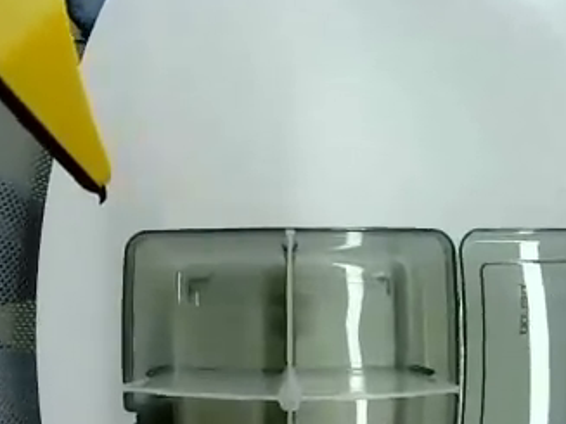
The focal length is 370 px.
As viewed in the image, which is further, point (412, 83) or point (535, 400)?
point (412, 83)

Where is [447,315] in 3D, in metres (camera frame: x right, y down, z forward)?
(0.059, 0.034, 0.116)

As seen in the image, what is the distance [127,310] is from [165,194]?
3.04 inches

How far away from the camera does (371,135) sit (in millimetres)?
187

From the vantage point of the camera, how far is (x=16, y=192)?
183 mm

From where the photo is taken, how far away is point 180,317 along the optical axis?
0.157 meters

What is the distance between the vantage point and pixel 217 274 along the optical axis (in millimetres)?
163

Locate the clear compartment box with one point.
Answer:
(215, 303)

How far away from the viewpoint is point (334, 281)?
0.161 m

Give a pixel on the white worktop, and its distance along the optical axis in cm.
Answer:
[388,61], 20.4 cm

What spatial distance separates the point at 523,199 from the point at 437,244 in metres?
0.099

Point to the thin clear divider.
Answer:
[288, 372]

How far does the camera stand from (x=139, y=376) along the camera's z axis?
0.112m

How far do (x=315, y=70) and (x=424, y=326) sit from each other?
0.149m

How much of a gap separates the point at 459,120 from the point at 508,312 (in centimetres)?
11.5

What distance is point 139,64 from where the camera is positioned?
0.208 meters

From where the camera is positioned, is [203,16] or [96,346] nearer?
[96,346]

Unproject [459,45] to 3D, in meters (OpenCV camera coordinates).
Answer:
(0.117, -0.120, 0.212)

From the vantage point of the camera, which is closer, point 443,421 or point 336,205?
point 443,421

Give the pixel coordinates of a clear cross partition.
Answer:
(353, 385)

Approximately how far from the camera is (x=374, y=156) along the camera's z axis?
0.600 ft
